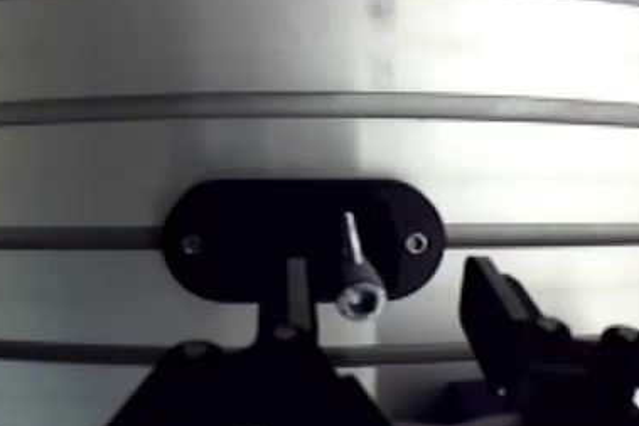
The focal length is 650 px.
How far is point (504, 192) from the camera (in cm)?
24.0
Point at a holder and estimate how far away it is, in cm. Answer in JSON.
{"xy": [238, 243], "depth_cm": 23.4}
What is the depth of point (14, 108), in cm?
23.8
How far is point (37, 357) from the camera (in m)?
0.260
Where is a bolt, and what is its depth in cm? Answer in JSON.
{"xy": [353, 271], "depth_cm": 19.8}
